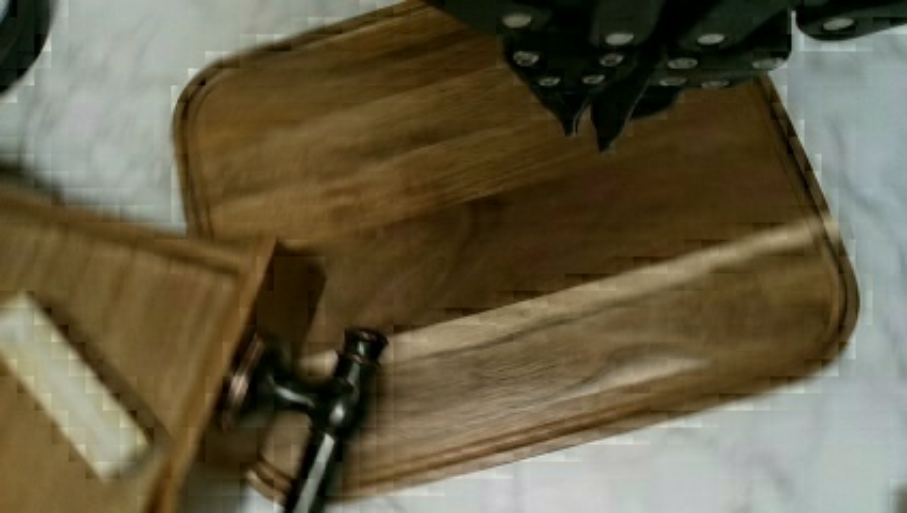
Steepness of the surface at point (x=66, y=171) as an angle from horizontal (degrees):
0 deg
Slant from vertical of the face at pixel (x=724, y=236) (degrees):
88 deg
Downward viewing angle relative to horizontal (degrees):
76 deg
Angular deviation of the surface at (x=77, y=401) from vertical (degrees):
89 deg
